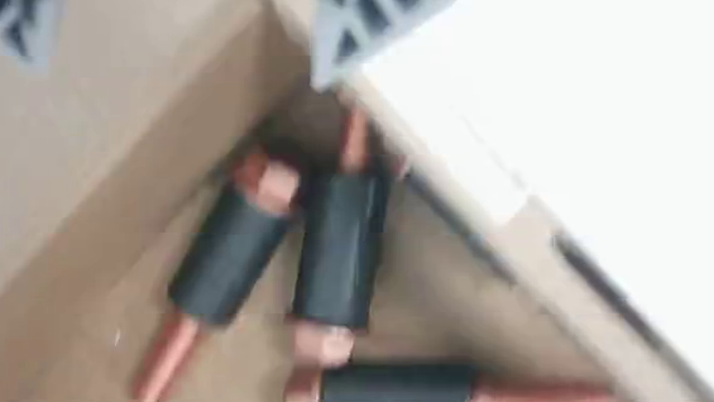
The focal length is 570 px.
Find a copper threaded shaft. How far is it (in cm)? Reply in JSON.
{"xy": [182, 334], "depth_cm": 20.3}
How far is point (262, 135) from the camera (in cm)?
22.2
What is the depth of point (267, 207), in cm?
19.9
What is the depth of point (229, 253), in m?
0.197
